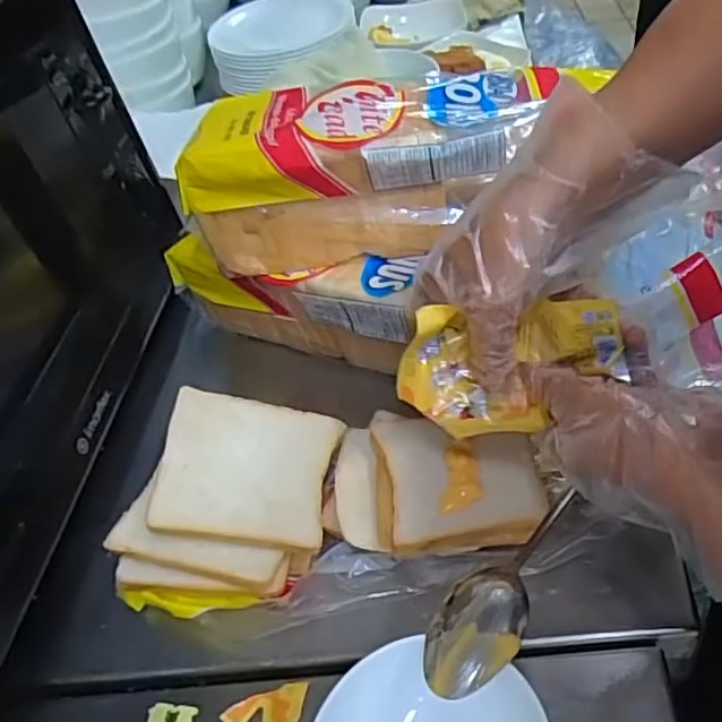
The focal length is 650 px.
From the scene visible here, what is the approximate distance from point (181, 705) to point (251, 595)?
0.207ft

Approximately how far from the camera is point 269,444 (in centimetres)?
39.8

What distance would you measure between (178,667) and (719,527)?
29.9 cm

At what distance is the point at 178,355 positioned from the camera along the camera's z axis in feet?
1.863

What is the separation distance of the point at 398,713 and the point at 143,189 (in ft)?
1.440

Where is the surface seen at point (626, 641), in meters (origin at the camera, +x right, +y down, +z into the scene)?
(0.144, 0.152, 0.331)

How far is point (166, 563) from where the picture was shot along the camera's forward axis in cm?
37.9

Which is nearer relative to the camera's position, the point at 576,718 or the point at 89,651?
the point at 576,718

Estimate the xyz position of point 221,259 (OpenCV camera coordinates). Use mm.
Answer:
(-93, -71, 484)

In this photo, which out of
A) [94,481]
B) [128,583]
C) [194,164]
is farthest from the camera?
[94,481]

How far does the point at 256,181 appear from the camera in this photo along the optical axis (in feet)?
1.439

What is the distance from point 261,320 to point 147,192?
14.2cm

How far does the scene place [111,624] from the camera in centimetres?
41.3

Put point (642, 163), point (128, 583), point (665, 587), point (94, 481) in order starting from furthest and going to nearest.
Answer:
point (94, 481)
point (128, 583)
point (665, 587)
point (642, 163)

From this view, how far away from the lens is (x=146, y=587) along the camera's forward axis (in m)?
0.383

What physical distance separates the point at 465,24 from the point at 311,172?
68.5cm

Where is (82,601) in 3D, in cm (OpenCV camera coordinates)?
(-16.3, 14.5, 42.6)

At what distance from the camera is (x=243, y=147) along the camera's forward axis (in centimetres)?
42.9

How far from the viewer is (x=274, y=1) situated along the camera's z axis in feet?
3.156

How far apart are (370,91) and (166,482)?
300 mm

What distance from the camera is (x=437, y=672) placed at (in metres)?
0.292

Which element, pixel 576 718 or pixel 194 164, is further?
pixel 194 164
